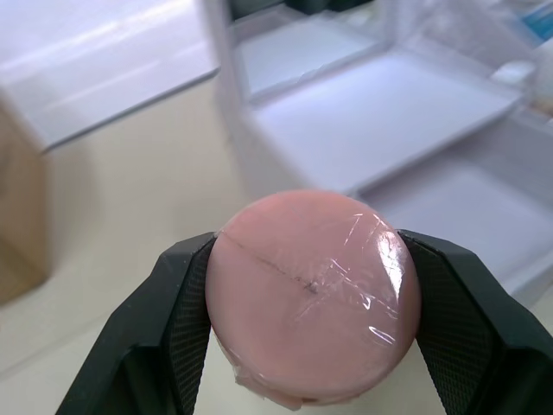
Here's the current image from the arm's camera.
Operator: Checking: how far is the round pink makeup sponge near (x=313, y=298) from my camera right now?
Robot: About 3.0 inches.
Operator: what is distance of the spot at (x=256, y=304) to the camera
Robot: About 3.0 inches.
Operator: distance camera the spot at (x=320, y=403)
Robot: About 2.7 inches.
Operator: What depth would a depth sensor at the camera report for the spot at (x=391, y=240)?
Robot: About 3.3 inches.
